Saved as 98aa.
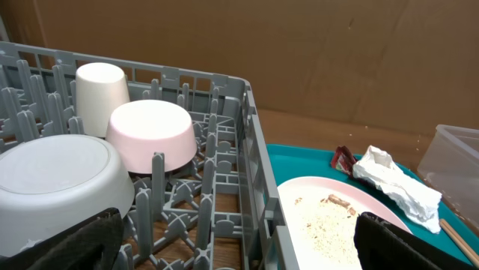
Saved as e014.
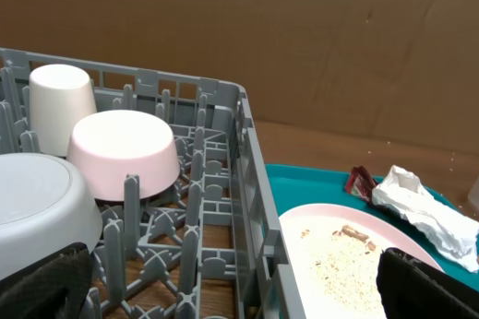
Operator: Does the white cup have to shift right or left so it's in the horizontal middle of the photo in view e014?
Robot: right
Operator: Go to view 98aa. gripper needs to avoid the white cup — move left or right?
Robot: right
